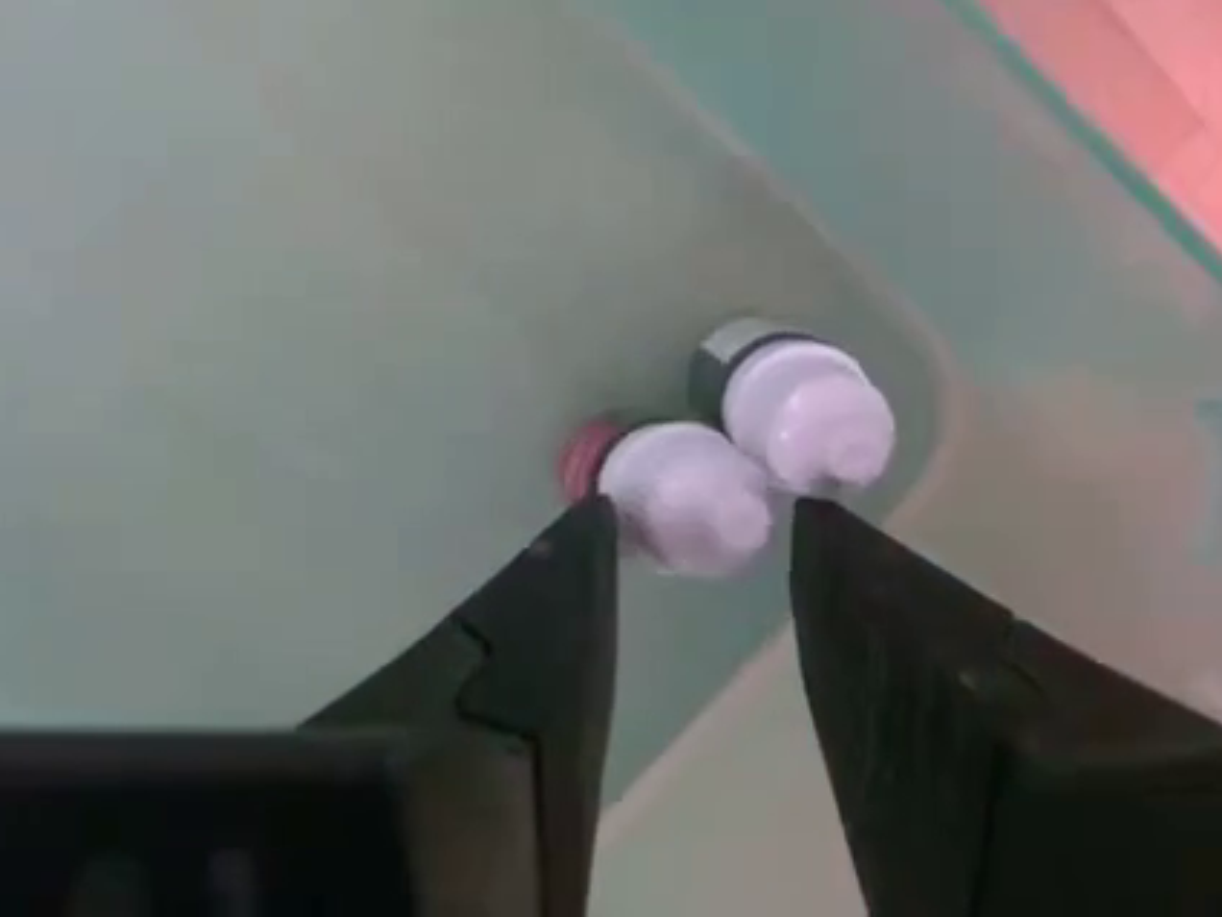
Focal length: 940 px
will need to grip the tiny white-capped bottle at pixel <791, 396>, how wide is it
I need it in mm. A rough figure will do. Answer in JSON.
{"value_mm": 17}
